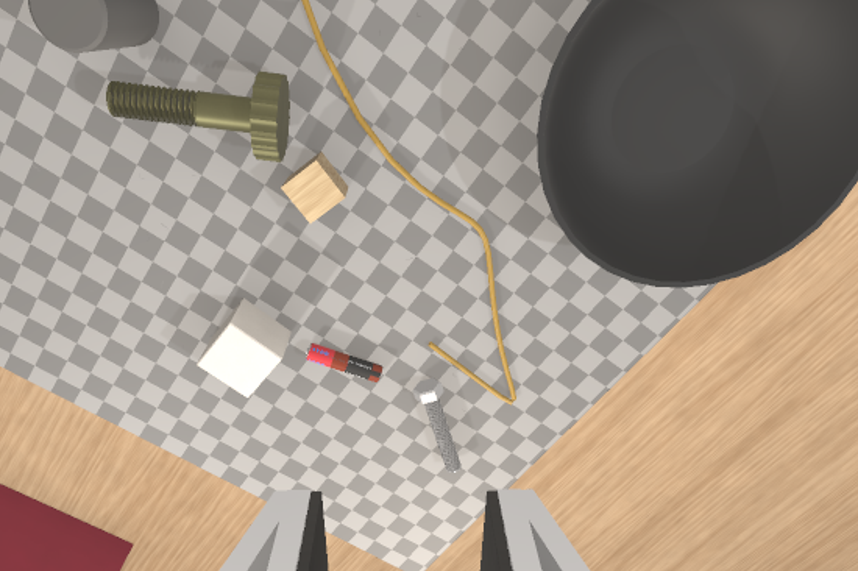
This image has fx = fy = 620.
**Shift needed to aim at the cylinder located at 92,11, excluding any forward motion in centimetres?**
Lining up the fingers on the cylinder located at 92,11 means moving them 11.5 cm left and 5.8 cm up.

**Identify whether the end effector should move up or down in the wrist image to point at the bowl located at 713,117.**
In the gripper's camera frame, the direction toward the bowl located at 713,117 is up.

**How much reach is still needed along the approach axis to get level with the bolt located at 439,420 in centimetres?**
Measured along the approach axis, the fingertips are short of the bolt located at 439,420 by 24.5 cm.

